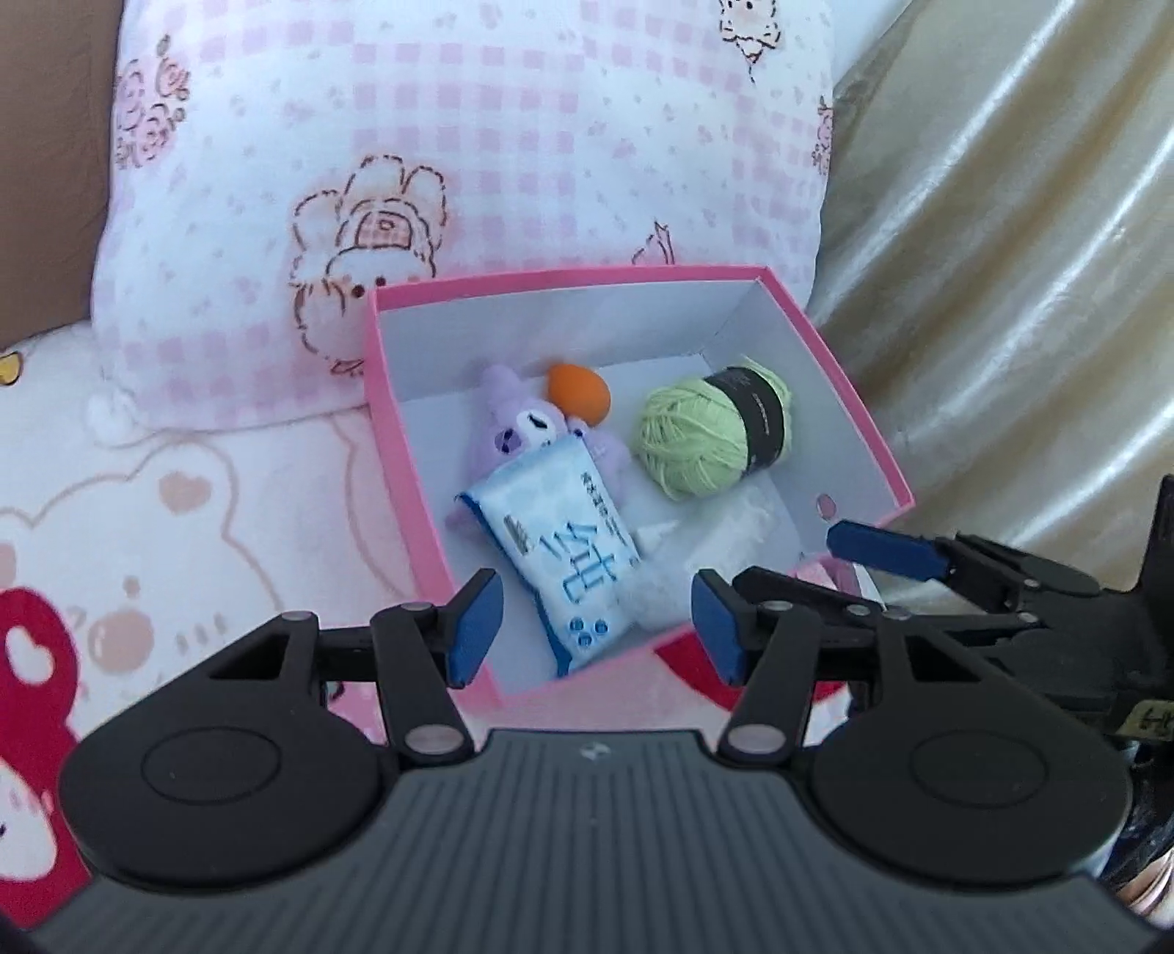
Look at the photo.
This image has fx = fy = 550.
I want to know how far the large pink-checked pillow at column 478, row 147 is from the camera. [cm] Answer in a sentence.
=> The distance between the lens and the large pink-checked pillow at column 478, row 147 is 29.3 centimeters.
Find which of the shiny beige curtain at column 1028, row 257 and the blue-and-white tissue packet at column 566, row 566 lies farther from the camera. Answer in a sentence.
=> Out of the shiny beige curtain at column 1028, row 257 and the blue-and-white tissue packet at column 566, row 566, the one further from the camera is the shiny beige curtain.
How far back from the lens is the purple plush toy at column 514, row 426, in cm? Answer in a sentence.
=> The purple plush toy at column 514, row 426 has a depth from the camera of 31.9 centimeters.
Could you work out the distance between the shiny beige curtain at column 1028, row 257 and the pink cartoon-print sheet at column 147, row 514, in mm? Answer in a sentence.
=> The shiny beige curtain at column 1028, row 257 and the pink cartoon-print sheet at column 147, row 514 sit about 805 millimeters from each other.
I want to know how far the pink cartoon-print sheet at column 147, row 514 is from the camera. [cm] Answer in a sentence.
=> In camera coordinates, the pink cartoon-print sheet at column 147, row 514 has a depth of 24.0 centimeters.
